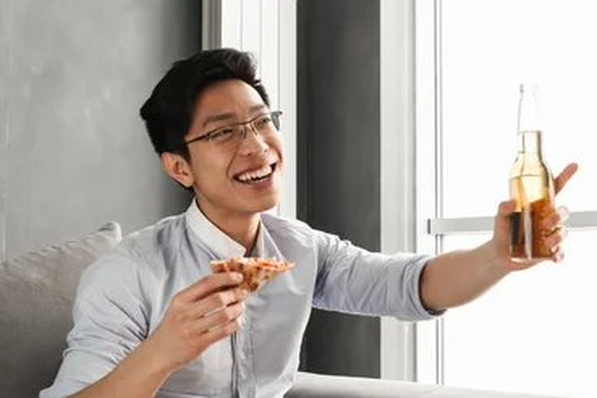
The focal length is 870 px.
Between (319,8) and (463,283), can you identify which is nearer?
(463,283)

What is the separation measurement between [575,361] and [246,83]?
1.36m

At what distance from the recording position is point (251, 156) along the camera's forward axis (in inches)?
63.3

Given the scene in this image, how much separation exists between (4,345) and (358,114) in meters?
1.56

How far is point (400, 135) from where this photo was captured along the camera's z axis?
2846 mm

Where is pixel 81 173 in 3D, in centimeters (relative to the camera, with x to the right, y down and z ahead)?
(-57, -7, 231)

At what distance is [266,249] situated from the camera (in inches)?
68.3

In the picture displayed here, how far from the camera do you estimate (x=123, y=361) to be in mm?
1311

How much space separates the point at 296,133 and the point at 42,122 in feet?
3.13

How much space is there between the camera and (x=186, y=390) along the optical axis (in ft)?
5.02

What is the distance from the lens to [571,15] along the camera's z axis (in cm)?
250

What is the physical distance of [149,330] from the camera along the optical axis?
1.51 m

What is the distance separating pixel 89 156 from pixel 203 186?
0.77 meters

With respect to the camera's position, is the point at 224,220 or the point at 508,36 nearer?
the point at 224,220

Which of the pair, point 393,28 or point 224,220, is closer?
point 224,220

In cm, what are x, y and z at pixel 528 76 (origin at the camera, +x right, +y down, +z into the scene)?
(69, -37, 261)

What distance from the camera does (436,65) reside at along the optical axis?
9.65ft

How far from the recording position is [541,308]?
2.56 m

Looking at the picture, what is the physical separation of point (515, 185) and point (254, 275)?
1.61 ft

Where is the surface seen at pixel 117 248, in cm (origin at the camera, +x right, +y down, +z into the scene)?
(-32, 9, 157)

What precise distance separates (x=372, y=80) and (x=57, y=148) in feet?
3.47
